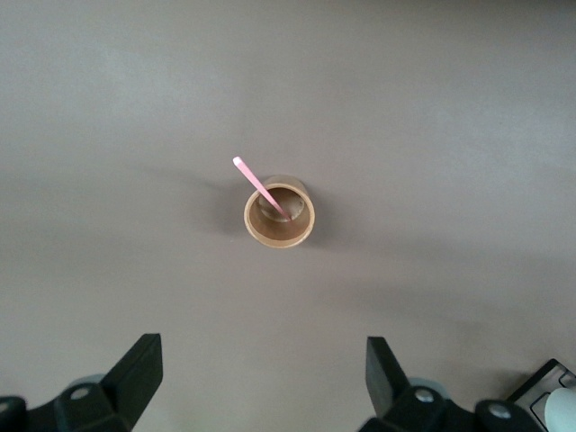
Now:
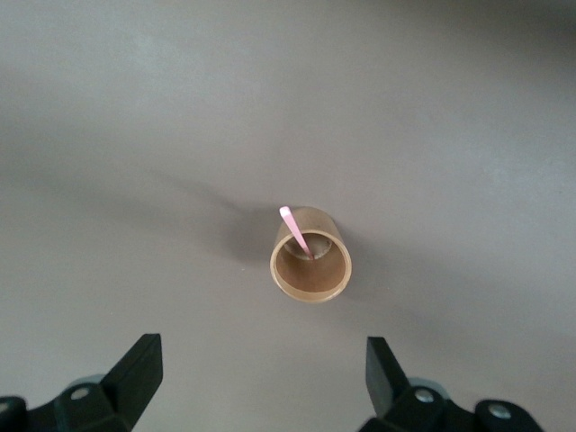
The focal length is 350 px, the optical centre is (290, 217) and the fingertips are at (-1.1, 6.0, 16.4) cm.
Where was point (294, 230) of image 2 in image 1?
[255, 183]
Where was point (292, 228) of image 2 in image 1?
[251, 179]
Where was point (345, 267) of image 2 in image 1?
[309, 212]
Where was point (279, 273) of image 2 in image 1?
[254, 227]
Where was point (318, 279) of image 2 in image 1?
[293, 231]
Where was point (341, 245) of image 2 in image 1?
[304, 195]
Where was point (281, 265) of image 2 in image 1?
[256, 221]
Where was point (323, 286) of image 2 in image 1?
[296, 234]
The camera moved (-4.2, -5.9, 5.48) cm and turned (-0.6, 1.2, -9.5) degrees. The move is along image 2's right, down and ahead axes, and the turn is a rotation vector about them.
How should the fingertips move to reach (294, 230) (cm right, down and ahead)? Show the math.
Same point in image 1: (255, 183)
Lens distortion: small
With the camera's turn undone = (255, 183) rotated by (0.6, -1.2, 9.5) degrees = (254, 173)
Parallax in y = 173 - 230 = -57 px
Pixels from centre = 173 - 217 = -44 px
Depth = (focal length × move down - pixels from centre × move ahead) / parallax = (350 × (-5.9) - (-44) × 5.48) / (-57) = (-2065 - (-241.12)) / (-57) = -1823.88 / (-57) = 32.0 cm
Right of the camera = (x - centre x) × depth / focal length = (294 - 290) × 32.0 / 350 = 0.4 cm
Down from the camera = (y - centre y) × depth / focal length = (230 - 217) × 32.0 / 350 = 1.2 cm
From the fingertips = (right, down, depth) - fingertips = (0.4, 1.2, 32.0) - (-1.1, 6.0, 16.4) = (1.5, -4.8, 15.6) cm
Between the fingers? no
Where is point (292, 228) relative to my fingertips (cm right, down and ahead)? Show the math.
Same point in image 1: (251, 179)
Lens distortion: small
With the camera's turn undone = (251, 179) rotated by (0.6, -1.2, 9.5) degrees = (251, 169)
Parallax in y = 169 - 228 = -59 px
Pixels from centre = 169 - 217 = -48 px
Depth = (focal length × move down - pixels from centre × move ahead) / parallax = (350 × (-5.9) - (-48) × 5.48) / (-59) = (-2065 - (-263.04)) / (-59) = -1801.96 / (-59) = 30.5 cm
Right of the camera = (x - centre x) × depth / focal length = (292 - 290) × 30.5 / 350 = 0.2 cm
Down from the camera = (y - centre y) × depth / focal length = (228 - 217) × 30.5 / 350 = 1.0 cm
From the fingertips = (right, down, depth) - fingertips = (0.2, 1.0, 30.5) - (-1.1, 6.0, 16.4) = (1.3, -5.0, 14.1) cm
Between the fingers? no
